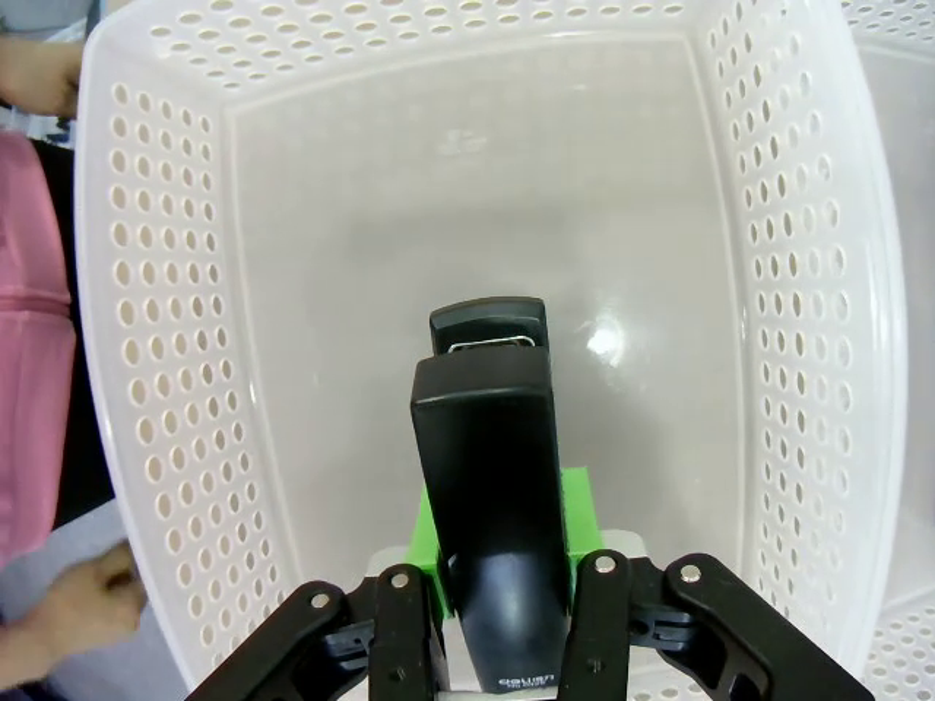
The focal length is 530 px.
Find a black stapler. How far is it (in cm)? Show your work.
Pixel: (488, 497)
Opposite edges: (430, 501), (561, 488)
Apparent size = sqrt((561 - 430)^2 + (501 - 488)^2) = 132 px
True size ≈ 2.6 cm
Distance from the camera = focal length * true size / apparent size = 530 * 2.6 / 132 = 10.4 cm
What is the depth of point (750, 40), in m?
0.131
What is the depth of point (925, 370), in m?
0.165
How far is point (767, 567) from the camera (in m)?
0.167
